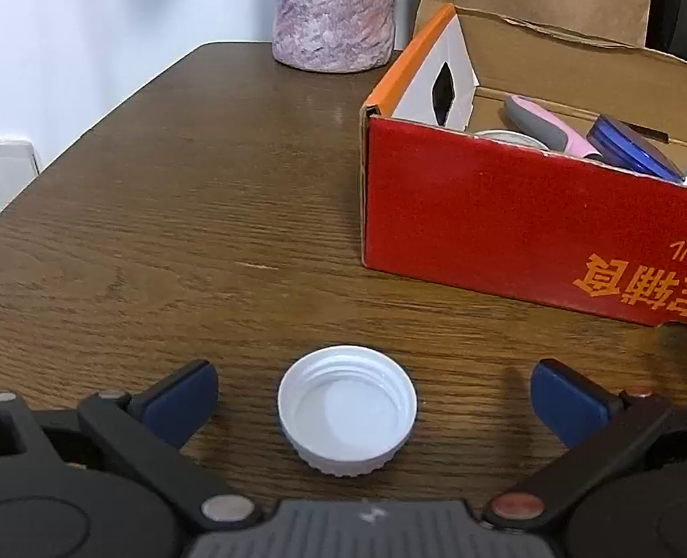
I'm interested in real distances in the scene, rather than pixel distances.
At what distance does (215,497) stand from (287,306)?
126 mm

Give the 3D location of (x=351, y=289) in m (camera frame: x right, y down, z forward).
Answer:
(0.003, 0.004, 0.196)

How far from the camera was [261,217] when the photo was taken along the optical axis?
0.757 ft

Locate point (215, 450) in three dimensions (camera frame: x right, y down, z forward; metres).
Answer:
(-0.040, 0.053, 0.144)

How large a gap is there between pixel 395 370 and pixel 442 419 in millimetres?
24

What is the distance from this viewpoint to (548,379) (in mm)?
123

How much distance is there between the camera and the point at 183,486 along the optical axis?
6.7cm

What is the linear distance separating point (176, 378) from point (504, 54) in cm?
31.9

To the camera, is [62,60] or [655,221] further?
[62,60]

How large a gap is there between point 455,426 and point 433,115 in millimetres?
146

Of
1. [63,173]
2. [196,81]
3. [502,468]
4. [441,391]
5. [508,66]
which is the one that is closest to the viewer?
[502,468]

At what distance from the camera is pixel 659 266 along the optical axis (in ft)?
0.510

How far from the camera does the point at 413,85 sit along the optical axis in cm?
19.8

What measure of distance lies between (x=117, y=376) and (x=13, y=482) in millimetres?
108

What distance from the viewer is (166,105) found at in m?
0.331

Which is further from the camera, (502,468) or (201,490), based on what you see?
(502,468)

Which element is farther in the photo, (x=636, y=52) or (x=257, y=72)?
(x=257, y=72)

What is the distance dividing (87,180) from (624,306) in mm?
282

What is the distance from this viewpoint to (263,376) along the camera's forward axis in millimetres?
165

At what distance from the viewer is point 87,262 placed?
206 mm

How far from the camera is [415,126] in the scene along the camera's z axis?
0.504ft

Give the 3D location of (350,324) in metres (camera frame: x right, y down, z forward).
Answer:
(0.003, 0.017, 0.183)

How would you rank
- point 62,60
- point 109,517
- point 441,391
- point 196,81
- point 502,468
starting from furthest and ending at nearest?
point 62,60 > point 196,81 > point 441,391 > point 502,468 > point 109,517
